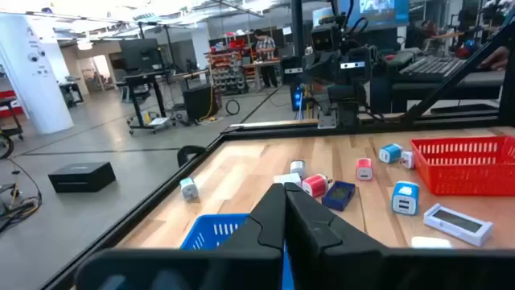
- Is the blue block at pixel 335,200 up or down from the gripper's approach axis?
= down
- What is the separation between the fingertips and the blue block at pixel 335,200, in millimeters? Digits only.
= 317
